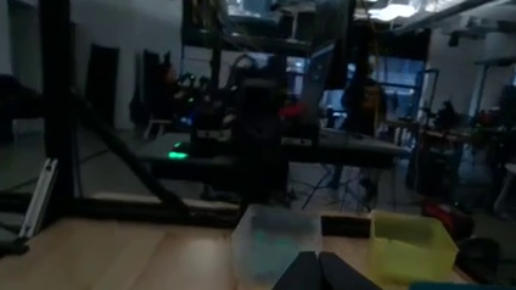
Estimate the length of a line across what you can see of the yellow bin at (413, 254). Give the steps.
Real size ≈ 12.5 cm
Edges: (370, 244), (456, 255)
Apparent size = √((456 - 370)² + (255 - 244)²) = 87 px
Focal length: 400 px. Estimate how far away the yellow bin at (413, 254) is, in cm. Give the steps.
Depth = focal length · real size / apparent size = 400 · 12.5 / 87 = 57.5 cm
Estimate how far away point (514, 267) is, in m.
2.885
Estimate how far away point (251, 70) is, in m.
0.635
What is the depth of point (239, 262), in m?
0.560
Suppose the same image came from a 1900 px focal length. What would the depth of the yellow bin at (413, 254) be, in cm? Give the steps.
Depth = focal length · real size / apparent size = 1900 · 12.5 / 87 = 273.0 cm
